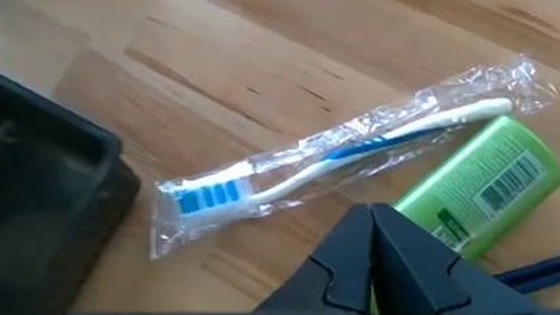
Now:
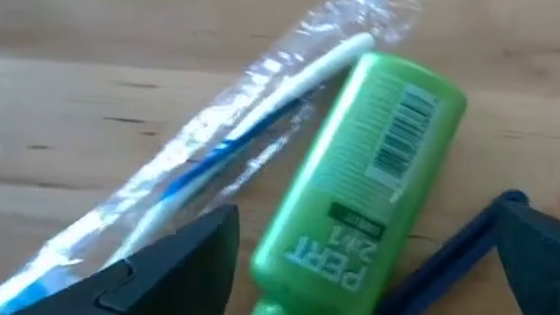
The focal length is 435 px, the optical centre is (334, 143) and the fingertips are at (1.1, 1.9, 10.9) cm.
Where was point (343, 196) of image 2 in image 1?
[452, 207]
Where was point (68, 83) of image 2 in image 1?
[285, 54]
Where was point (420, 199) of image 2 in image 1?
[502, 232]
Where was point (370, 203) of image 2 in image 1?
[468, 219]
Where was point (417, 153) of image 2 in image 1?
[513, 200]
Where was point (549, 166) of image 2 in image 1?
out of view
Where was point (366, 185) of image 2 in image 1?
[470, 206]
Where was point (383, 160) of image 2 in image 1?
[488, 194]
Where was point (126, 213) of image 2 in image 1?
[299, 160]
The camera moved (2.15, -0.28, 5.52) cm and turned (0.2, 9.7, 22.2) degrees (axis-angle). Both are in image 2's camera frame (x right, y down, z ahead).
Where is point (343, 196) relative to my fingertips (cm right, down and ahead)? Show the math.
Match in image 1: (452, 207)
Lens distortion: small
Corrected for the turn = (452, 207) rotated by (-0.2, -9.7, -22.2) degrees = (392, 172)
Shift in x = 392 - 343 = 49 px
Pixels from centre = 392 - 334 = 58 px
Depth = (focal length * move right - pixels from centre * move ahead) / shift = (435 * 2.15 - 58 * 5.52) / 49 = (935.25 - 320.16) / 49 = 615.09 / 49 = 12.6 cm
Right of the camera = (x - centre x) * depth / focal length = (343 - 334) * 12.6 / 435 = 0.3 cm
Down from the camera = (y - centre y) * depth / focal length = (196 - 143) * 12.6 / 435 = 1.5 cm
From the fingertips = (right, down, depth) - fingertips = (0.3, 1.5, 12.6) - (1.1, 1.9, 10.9) = (-0.8, -0.4, 1.7) cm
Would the fingertips close on that exact spot? no
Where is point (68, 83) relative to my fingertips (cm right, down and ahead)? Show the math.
Match in image 1: (285, 54)
Lens distortion: small
Corrected for the turn = (285, 54) rotated by (-0.2, -9.7, -22.2) degrees = (179, 93)
Shift in x = 179 - 68 = 111 px
Pixels from centre = 179 - 334 = -155 px
Depth = (focal length * move right - pixels from centre * move ahead) / shift = (435 * 2.15 - (-155) * 5.52) / 111 = (935.25 - (-855.6)) / 111 = 1790.85 / 111 = 16.1 cm
Right of the camera = (x - centre x) * depth / focal length = (68 - 334) * 16.1 / 435 = -9.8 cm
Down from the camera = (y - centre y) * depth / focal length = (83 - 143) * 16.1 / 435 = -2.2 cm
From the fingertips = (right, down, depth) - fingertips = (-9.8, -2.2, 16.1) - (1.1, 1.9, 10.9) = (-10.9, -4.1, 5.2) cm
Would the fingertips close on that exact spot? no
